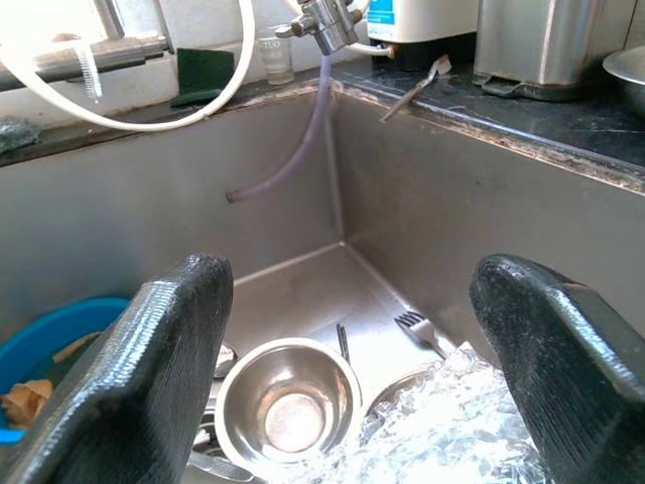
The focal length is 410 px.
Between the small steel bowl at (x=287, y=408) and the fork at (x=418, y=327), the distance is six inches.
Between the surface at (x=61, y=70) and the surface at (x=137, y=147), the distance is four inches.
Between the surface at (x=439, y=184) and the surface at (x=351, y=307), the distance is eight inches.
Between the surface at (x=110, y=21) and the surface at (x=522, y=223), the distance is sixteen inches.
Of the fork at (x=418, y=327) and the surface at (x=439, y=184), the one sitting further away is the fork at (x=418, y=327).
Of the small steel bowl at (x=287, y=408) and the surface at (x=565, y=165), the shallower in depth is the surface at (x=565, y=165).
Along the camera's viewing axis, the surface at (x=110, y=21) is fifteen inches out.
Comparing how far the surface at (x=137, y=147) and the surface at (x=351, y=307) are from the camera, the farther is the surface at (x=351, y=307).
